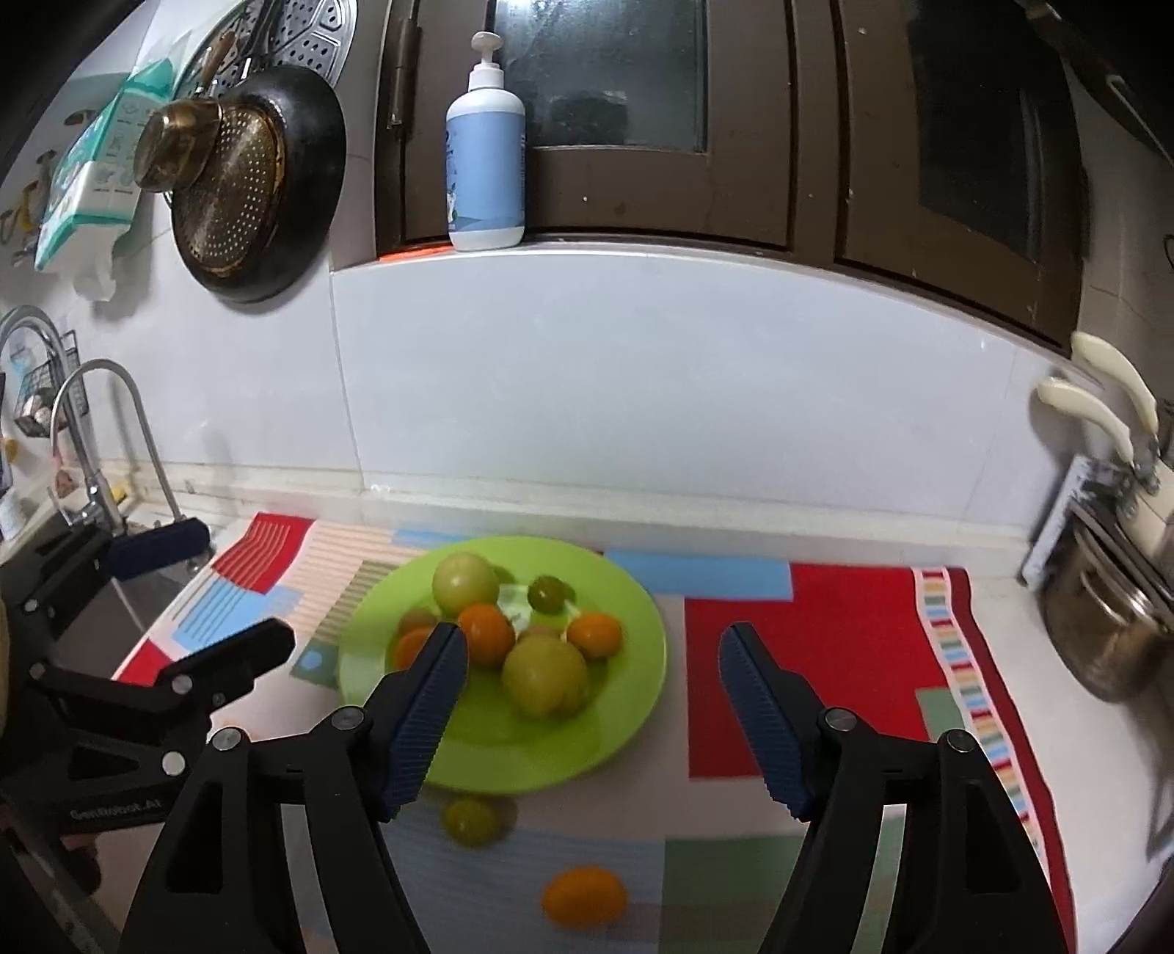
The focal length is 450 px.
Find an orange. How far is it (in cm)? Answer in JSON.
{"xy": [596, 634], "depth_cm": 27.3}
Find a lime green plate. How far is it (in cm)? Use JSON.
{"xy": [495, 750], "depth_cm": 22.1}
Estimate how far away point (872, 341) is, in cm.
27.4
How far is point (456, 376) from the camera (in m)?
0.328
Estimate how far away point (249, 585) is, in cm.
32.4
